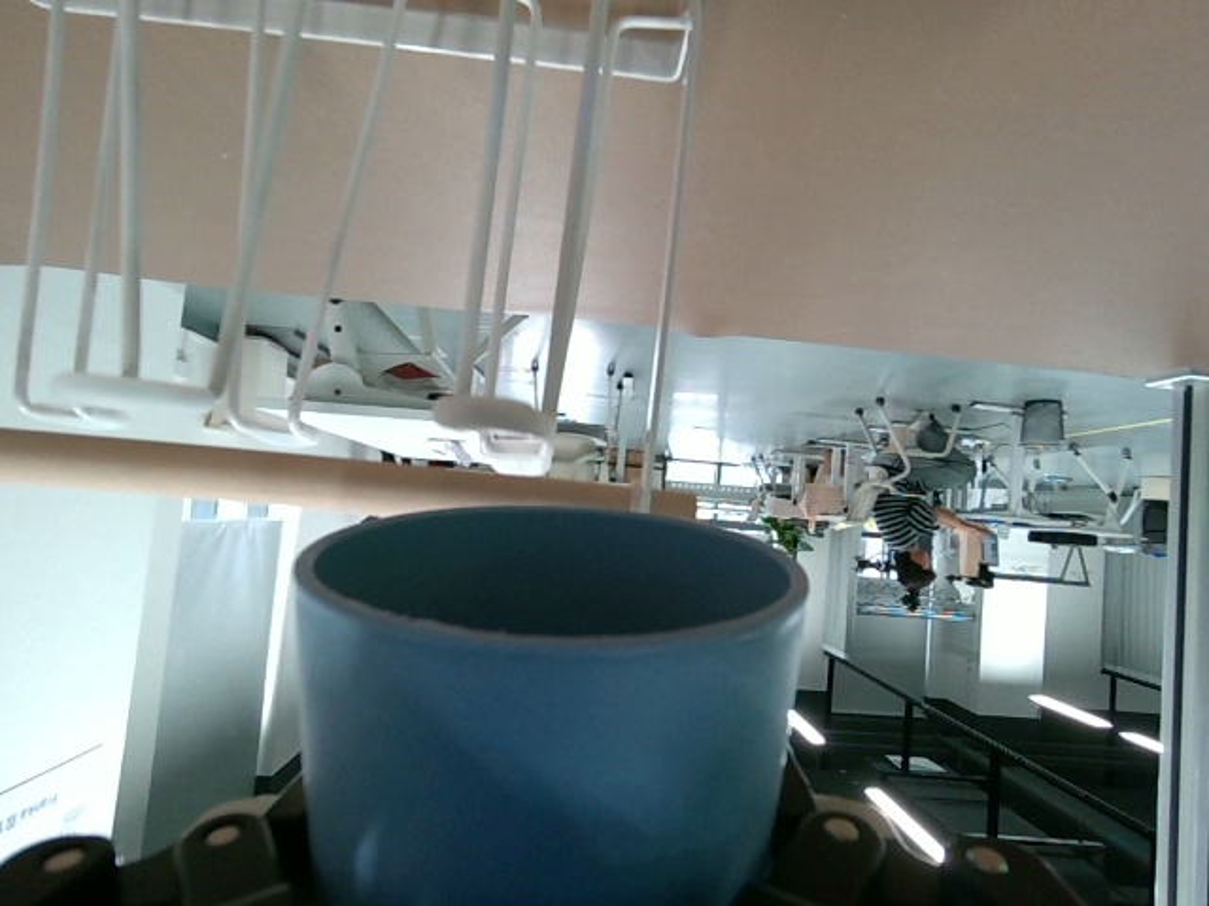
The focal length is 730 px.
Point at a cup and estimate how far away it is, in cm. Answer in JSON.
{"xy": [548, 693], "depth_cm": 7.6}
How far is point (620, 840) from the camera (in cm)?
8.2
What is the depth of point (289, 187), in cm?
39.8
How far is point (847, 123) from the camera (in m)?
0.297
